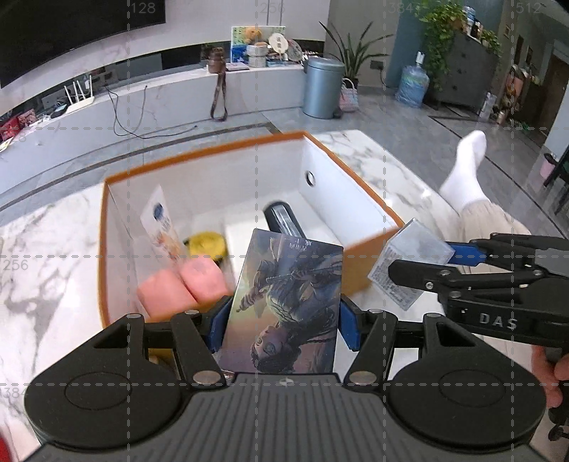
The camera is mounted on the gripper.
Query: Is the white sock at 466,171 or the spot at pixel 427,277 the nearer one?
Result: the spot at pixel 427,277
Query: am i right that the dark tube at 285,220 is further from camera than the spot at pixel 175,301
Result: yes
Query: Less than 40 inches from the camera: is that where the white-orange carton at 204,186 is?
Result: yes
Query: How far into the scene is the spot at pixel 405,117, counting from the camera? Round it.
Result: 75 inches
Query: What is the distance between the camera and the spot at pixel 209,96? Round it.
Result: 57 inches
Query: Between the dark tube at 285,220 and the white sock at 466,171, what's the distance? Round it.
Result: 16 inches
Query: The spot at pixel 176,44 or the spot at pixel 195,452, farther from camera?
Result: the spot at pixel 176,44
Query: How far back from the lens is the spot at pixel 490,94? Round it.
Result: 91 inches
